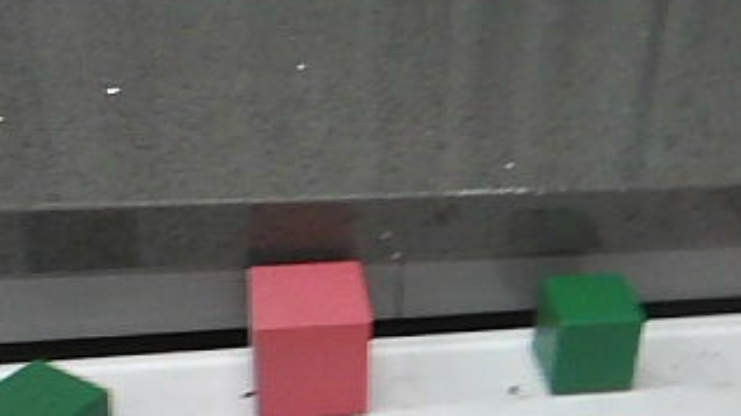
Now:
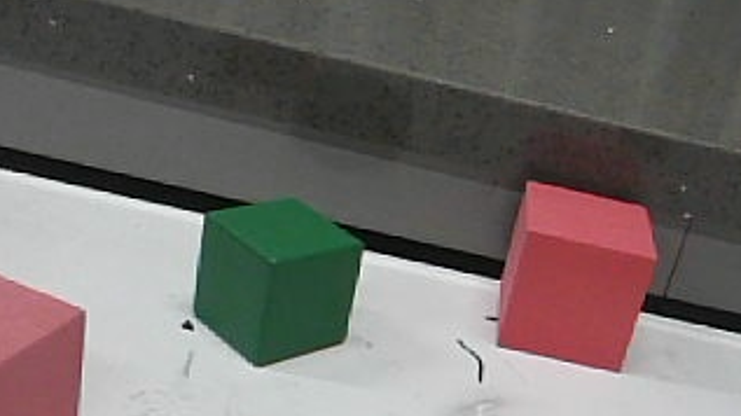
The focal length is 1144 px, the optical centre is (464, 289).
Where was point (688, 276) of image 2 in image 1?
[413, 297]
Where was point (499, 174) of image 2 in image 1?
[222, 262]
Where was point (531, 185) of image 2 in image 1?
[254, 272]
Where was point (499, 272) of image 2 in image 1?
[245, 341]
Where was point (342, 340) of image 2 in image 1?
out of view
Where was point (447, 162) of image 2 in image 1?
[171, 266]
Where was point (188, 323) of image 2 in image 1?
out of view
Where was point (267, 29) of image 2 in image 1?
out of view
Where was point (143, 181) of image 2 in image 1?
out of view
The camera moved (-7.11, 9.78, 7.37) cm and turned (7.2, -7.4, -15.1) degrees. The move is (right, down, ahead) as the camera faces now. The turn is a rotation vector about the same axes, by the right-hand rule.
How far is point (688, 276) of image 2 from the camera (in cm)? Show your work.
Same point in image 1: (413, 297)
Lens distortion: small
With the camera's turn undone = (413, 297) rotated by (-7.2, 7.4, 15.1) degrees = (540, 446)
Shift in y = 446 − 276 = 170 px
Pixels from centre = 446 − 289 = 157 px
Depth = (focal length × move down − pixels from centre × move ahead) ÷ shift = (1144 × 9.78 − 157 × 7.37) ÷ 170 = (11188.32 − 1157.09) ÷ 170 = 10031.23 ÷ 170 = 59.0 cm
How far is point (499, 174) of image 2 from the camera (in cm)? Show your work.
Same point in image 1: (222, 262)
Lens distortion: small
With the camera's turn undone = (222, 262) rotated by (-7.2, 7.4, 15.1) degrees = (368, 362)
Shift in y = 362 − 174 = 188 px
Pixels from centre = 362 − 289 = 73 px
Depth = (focal length × move down − pixels from centre × move ahead) ÷ shift = (1144 × 9.78 − 73 × 7.37) ÷ 188 = (11188.32 − 538.01) ÷ 188 = 10650.31 ÷ 188 = 56.7 cm
